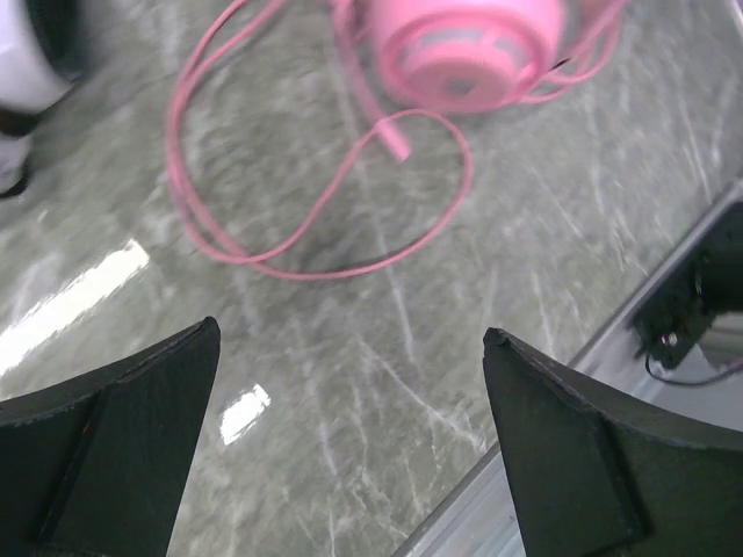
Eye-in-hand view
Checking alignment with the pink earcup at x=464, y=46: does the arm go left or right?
right

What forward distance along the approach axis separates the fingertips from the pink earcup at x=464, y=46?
around 14.2 centimetres

